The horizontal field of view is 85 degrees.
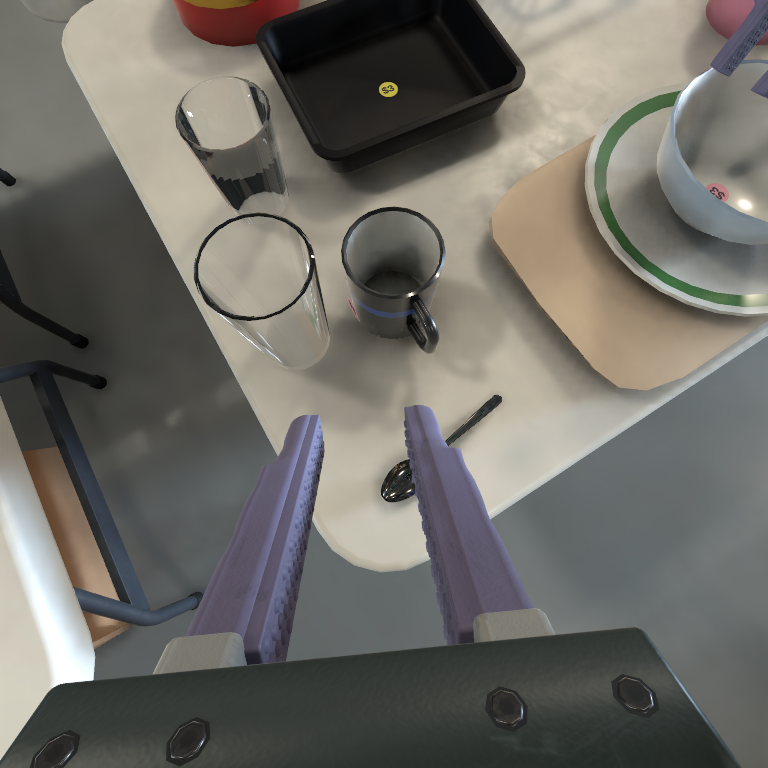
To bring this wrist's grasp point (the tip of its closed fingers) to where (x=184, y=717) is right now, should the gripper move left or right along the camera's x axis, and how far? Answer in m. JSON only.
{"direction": "left", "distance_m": 0.016}

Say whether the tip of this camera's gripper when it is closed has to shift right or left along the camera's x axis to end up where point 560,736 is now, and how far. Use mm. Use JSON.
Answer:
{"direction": "right", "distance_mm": 27}

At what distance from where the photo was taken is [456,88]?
46.6cm

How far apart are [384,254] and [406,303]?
8.7cm

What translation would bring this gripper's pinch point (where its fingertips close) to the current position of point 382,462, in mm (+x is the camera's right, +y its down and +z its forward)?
(7, 51, 198)

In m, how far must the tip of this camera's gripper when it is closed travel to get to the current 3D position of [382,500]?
0.207

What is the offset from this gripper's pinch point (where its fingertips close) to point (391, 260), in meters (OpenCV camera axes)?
(0.015, -0.135, 0.224)

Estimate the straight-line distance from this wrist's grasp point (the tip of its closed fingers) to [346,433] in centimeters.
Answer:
20.8

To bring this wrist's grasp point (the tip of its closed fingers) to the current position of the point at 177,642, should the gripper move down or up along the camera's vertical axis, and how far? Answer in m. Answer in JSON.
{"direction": "down", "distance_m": 0.024}

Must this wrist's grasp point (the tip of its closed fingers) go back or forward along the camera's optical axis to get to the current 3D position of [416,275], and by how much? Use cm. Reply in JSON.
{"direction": "forward", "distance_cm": 23.1}

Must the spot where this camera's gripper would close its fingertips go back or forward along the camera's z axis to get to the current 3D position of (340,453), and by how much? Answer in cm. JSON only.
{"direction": "forward", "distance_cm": 20.0}

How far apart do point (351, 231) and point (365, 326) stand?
94 mm

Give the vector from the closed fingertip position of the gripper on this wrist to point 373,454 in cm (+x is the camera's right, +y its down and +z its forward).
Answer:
(-0.1, 4.4, 20.0)

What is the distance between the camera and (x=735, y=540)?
3.412 feet

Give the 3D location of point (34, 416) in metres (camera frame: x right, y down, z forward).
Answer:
(-0.954, 0.089, 1.131)

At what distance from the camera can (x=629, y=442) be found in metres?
1.103

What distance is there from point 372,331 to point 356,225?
10.0cm

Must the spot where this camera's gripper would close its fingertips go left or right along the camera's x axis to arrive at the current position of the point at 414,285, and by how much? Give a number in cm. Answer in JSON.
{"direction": "right", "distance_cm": 3.8}

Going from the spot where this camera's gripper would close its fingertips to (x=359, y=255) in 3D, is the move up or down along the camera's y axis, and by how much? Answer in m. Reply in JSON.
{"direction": "up", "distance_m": 0.129}

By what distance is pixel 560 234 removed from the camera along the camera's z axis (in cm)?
38.8
